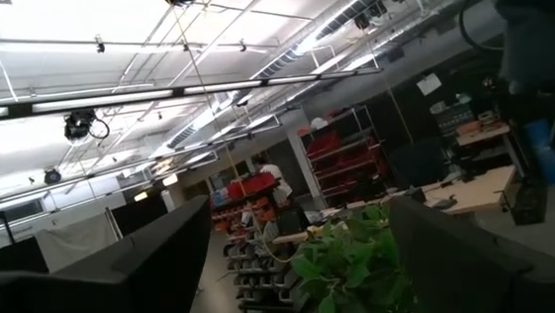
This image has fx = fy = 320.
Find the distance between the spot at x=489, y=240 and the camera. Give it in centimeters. 7.2
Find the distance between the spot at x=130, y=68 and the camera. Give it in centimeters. 371.1
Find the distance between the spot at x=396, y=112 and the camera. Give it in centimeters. 508.0
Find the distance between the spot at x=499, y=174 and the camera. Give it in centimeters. 227.1
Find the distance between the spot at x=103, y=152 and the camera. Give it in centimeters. 514.2
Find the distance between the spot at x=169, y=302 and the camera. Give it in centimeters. 7.4
